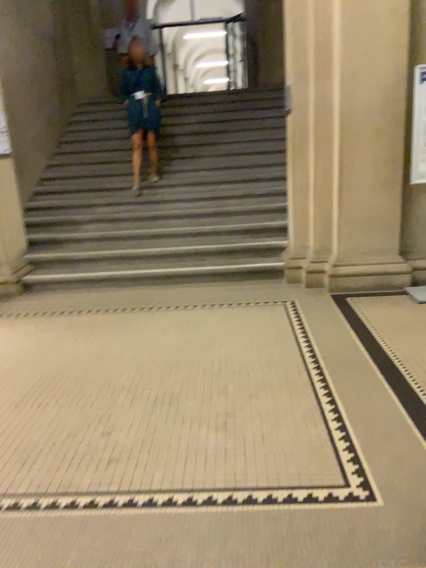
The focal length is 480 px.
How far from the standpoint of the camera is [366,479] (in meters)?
1.93

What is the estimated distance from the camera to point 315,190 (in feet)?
14.2

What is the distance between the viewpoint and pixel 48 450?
7.41 ft

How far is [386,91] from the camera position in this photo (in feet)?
12.7

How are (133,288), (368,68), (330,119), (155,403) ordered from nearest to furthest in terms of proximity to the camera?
(155,403), (368,68), (330,119), (133,288)

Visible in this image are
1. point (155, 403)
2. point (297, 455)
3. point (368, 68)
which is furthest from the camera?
point (368, 68)

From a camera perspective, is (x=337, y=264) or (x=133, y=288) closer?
(x=337, y=264)

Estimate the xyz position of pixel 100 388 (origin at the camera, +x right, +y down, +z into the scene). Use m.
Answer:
(-0.67, 0.66, 2.83)

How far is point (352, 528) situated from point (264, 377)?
1177 millimetres

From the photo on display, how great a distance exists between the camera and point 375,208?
13.6ft

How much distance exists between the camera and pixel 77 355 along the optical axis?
336cm

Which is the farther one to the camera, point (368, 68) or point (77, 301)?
point (77, 301)

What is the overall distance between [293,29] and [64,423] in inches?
141

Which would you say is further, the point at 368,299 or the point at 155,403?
the point at 368,299

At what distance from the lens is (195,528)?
1754 millimetres

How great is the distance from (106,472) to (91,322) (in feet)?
6.90

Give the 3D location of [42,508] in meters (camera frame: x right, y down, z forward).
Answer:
(-0.69, 0.94, 1.93)

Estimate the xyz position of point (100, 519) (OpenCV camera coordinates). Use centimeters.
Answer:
(-43, 92, 182)

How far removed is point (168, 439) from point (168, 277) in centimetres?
279

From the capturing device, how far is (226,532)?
1.73 m

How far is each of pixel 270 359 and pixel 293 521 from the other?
1.36 meters

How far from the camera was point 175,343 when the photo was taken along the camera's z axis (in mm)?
3426

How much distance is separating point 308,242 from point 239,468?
2.78 m
